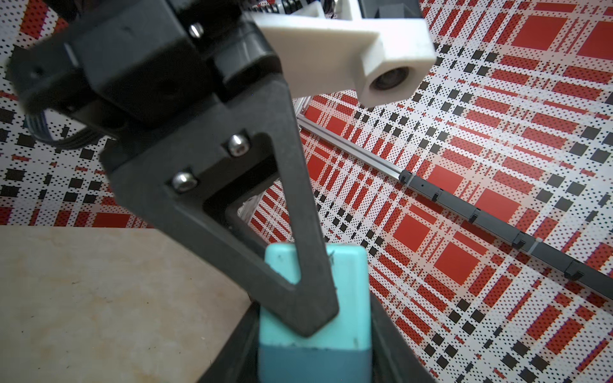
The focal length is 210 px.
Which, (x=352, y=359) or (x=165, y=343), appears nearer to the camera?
(x=352, y=359)

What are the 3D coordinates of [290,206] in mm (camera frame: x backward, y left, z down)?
(-73, 7, 6)

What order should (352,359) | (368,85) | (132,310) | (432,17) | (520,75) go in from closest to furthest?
1. (352,359)
2. (368,85)
3. (132,310)
4. (520,75)
5. (432,17)

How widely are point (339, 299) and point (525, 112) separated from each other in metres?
0.644

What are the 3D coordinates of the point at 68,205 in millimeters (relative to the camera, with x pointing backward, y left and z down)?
(-482, 546, 40)

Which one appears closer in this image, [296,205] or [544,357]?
[296,205]

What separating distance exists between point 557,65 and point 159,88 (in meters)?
0.728

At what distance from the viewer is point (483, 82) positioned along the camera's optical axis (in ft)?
1.723

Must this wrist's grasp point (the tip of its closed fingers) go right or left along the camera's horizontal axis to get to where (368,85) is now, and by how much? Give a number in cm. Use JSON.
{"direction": "right", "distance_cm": 3.0}

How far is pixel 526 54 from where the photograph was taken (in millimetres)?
488

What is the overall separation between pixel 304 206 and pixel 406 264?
0.593 meters

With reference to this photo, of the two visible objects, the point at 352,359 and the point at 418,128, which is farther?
the point at 418,128

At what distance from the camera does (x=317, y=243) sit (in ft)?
0.242

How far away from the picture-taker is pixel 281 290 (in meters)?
0.072

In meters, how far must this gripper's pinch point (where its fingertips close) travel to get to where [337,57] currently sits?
0.108

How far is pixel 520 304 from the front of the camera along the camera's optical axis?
1.465 feet

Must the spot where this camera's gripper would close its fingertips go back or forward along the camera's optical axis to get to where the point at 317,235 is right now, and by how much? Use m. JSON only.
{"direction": "back", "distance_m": 0.020}

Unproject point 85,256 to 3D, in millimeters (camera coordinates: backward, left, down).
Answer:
(-411, 432, 125)

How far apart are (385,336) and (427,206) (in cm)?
56.4

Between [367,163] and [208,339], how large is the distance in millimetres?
539

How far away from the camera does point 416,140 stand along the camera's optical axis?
0.592m

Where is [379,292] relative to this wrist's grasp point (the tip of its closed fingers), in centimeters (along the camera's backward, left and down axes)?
(-50.9, -19.4, 22.8)

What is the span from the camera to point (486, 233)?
0.488m

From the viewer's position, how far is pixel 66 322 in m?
0.313

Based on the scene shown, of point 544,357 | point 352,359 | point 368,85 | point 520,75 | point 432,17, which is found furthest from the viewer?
point 432,17

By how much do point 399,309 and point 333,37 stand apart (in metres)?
0.644

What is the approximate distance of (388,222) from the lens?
609mm
